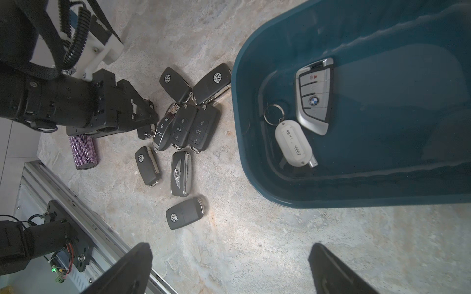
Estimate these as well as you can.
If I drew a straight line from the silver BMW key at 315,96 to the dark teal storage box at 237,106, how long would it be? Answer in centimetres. 9.2 centimeters
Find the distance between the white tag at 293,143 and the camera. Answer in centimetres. 19.4 centimeters
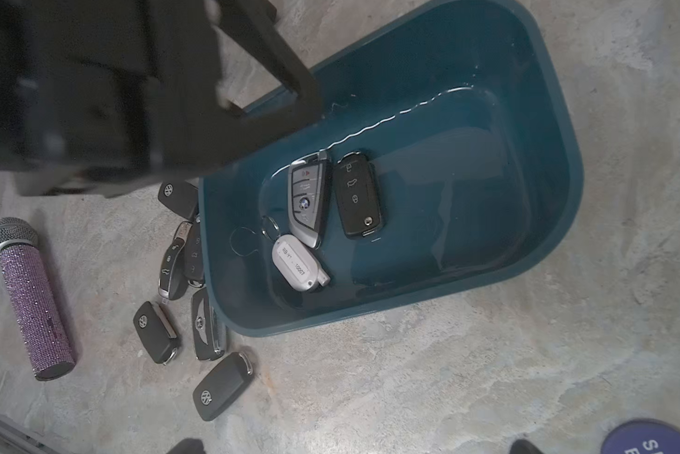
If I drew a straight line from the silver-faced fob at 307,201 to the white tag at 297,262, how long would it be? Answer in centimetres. 5.1 centimeters
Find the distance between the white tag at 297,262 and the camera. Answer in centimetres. 27.0 centimeters
